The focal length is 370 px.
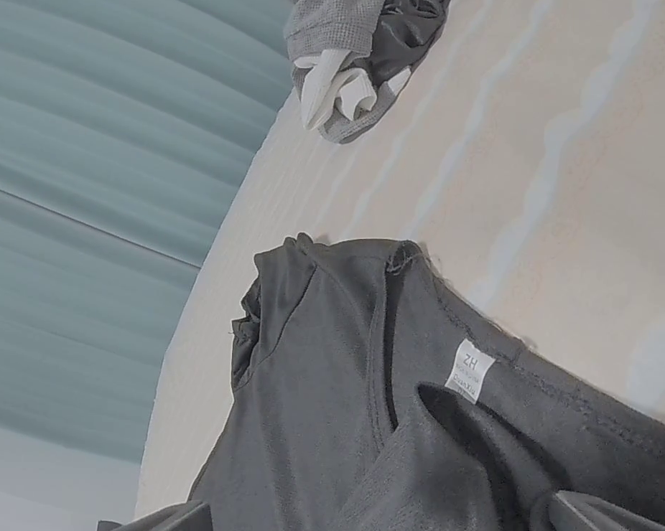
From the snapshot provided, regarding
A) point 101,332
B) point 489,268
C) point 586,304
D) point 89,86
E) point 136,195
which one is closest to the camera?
point 586,304

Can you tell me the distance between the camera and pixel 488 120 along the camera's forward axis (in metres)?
0.192

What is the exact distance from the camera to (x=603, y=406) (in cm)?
8.2

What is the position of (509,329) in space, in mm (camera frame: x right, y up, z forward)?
(67, -23, 129)

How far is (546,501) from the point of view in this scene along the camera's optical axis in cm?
7.9

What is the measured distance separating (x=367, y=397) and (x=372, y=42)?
29.1 cm

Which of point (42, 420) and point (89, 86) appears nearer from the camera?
point (89, 86)

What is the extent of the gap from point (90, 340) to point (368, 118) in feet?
6.654

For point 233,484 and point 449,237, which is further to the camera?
point 233,484

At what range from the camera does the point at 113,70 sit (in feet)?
4.233

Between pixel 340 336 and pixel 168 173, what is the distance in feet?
5.035

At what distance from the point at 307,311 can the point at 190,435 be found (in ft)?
1.290

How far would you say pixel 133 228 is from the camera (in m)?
1.588

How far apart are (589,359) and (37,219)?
1.991 meters

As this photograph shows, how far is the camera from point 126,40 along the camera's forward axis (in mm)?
1250

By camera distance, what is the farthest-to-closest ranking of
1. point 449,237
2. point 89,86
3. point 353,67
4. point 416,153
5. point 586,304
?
point 89,86, point 353,67, point 416,153, point 449,237, point 586,304

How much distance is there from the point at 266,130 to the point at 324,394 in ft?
4.836

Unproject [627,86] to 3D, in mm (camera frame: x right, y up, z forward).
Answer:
(116, 77, 117)

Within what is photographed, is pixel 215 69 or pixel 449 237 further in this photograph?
pixel 215 69

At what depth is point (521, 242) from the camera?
14.0 cm

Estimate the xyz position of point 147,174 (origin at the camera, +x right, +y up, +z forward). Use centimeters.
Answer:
(-78.2, 39.8, 150.3)

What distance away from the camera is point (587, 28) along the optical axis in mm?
148

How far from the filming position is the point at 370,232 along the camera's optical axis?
26.0 centimetres
